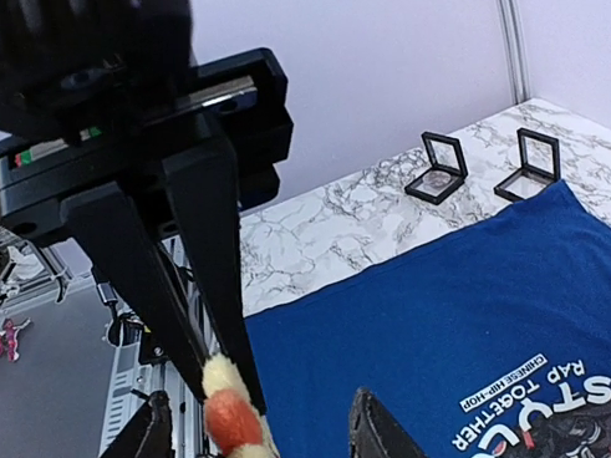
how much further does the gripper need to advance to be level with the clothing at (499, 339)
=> 7.7 in
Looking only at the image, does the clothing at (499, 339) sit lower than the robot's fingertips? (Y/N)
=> N
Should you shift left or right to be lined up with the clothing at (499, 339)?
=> right
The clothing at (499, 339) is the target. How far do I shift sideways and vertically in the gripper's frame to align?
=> 9.5 in to the right; 7.6 in down
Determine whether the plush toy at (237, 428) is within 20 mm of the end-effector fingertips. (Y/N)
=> Y
